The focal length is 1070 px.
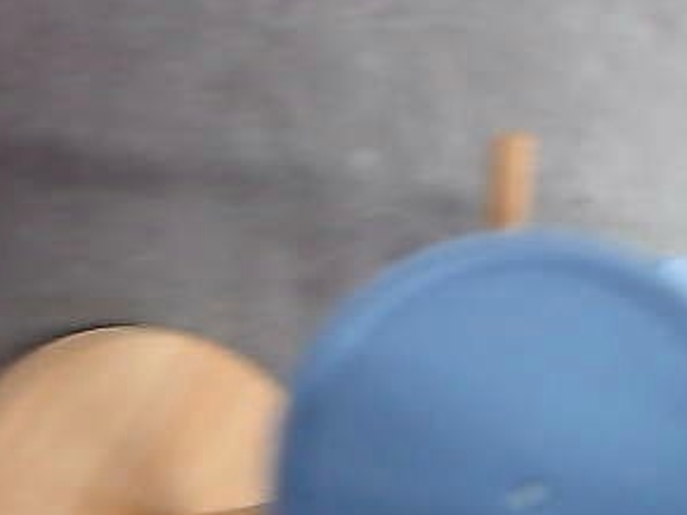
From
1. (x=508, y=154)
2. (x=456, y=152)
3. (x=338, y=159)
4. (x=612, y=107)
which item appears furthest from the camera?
(x=612, y=107)

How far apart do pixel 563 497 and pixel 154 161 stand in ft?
0.988

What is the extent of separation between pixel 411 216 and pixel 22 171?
0.190m

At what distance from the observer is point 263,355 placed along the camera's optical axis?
414 millimetres

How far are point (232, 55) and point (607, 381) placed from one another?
0.344 meters

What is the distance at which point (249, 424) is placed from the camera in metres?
0.384

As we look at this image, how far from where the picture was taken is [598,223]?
625 millimetres

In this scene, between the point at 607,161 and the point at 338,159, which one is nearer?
the point at 338,159

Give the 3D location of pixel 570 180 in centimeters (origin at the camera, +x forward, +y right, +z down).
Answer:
(61.0, 12.9, -4.5)

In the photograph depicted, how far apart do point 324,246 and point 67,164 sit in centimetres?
11.5

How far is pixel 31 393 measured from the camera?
0.332m

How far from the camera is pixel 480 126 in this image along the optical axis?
1.828 feet

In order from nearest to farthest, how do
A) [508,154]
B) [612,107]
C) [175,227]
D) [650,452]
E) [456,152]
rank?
[650,452] → [508,154] → [175,227] → [456,152] → [612,107]

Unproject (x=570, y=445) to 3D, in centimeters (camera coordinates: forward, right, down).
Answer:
(12.1, 2.6, 2.2)

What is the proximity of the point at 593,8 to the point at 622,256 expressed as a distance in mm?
600

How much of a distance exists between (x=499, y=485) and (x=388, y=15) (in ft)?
1.392

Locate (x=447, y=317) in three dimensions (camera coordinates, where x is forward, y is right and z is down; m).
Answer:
(0.124, 0.012, 0.007)

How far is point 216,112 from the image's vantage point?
0.429 metres

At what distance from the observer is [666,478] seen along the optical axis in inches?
4.69

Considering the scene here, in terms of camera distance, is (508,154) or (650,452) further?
(508,154)

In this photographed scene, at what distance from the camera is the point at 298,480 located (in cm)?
12.8

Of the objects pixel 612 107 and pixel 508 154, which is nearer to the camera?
pixel 508 154

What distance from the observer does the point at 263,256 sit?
0.427m
